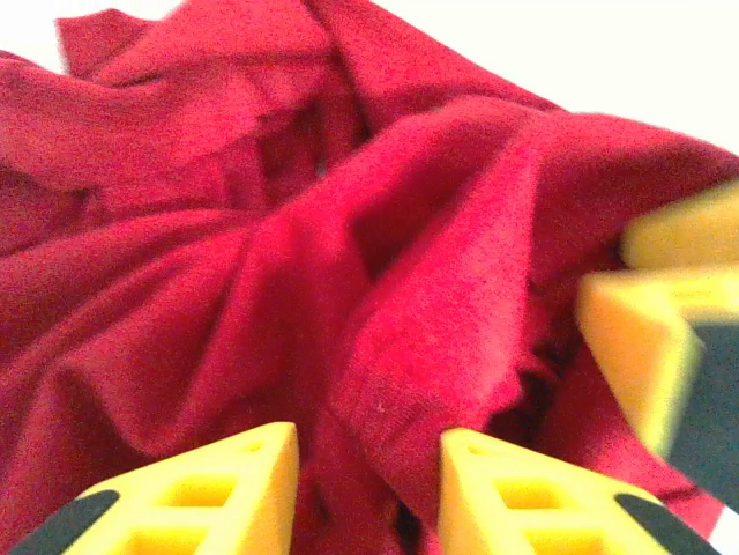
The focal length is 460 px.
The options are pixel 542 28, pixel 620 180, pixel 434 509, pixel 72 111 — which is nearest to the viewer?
pixel 434 509

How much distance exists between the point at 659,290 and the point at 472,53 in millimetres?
175

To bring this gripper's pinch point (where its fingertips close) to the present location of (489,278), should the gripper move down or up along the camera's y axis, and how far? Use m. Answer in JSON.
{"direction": "up", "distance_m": 0.035}

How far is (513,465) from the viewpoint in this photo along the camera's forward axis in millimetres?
73

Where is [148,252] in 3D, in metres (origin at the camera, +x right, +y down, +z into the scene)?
(-0.056, -0.008, 0.120)

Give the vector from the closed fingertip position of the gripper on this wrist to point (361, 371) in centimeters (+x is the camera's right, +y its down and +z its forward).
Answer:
(-0.1, -1.5, 0.4)

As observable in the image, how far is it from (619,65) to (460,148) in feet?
0.718

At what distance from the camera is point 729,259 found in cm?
13.0

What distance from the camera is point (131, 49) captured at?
0.391 feet

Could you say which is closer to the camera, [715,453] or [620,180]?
[715,453]

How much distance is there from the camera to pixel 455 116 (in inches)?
5.13

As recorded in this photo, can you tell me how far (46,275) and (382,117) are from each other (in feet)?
0.385

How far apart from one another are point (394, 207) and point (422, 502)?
73 mm

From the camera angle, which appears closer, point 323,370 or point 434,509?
point 434,509

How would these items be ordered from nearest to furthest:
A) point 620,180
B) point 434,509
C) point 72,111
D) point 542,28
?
point 434,509
point 72,111
point 620,180
point 542,28

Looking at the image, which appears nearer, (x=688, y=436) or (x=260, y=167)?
(x=688, y=436)

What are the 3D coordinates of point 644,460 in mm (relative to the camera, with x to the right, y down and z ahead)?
(78, 49, 124)

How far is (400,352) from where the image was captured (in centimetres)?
9.6

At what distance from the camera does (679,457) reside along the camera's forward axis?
0.098m

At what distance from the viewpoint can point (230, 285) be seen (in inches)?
4.57

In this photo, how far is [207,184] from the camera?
14.3cm

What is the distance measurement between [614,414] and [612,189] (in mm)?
67

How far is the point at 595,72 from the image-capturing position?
10.48 inches

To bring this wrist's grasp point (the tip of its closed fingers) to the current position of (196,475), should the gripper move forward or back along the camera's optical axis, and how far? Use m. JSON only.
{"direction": "back", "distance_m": 0.022}

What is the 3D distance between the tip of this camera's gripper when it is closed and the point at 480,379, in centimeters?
2.8

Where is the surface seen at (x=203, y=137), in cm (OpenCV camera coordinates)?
(-4.9, -4.4, 13.9)

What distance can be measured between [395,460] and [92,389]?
68 millimetres
